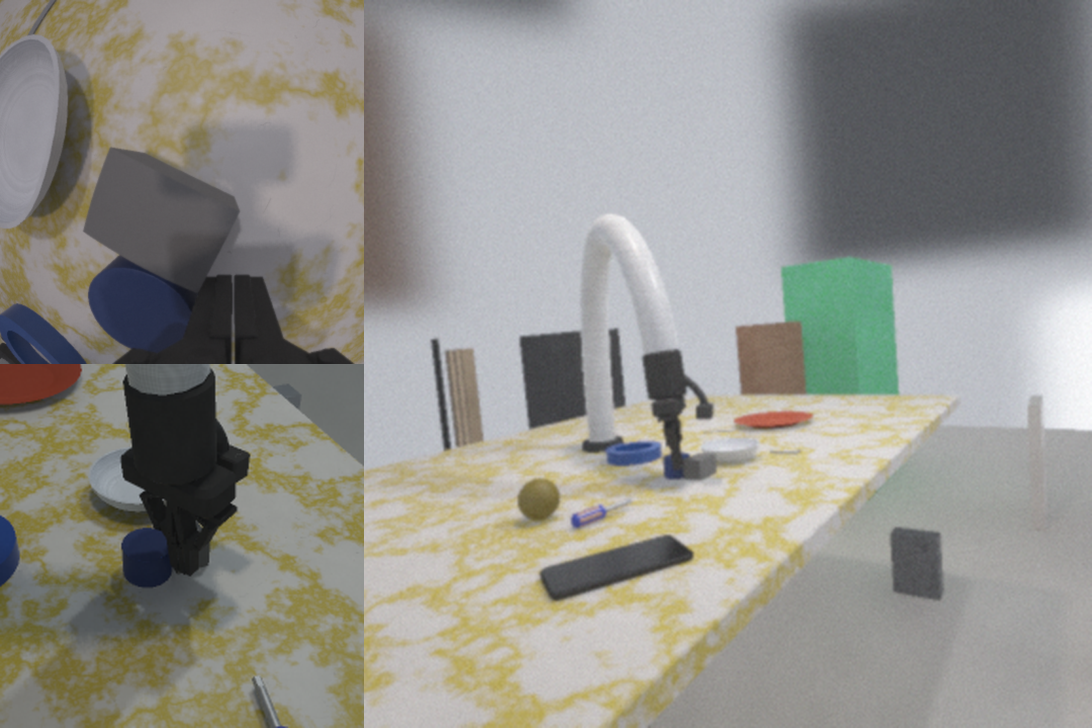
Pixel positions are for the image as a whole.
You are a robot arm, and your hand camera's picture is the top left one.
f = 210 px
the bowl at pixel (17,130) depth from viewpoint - 12 cm
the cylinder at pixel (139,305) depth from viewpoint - 7 cm
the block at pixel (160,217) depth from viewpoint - 7 cm
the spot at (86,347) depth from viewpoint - 13 cm
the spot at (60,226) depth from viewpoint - 12 cm
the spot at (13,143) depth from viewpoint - 12 cm
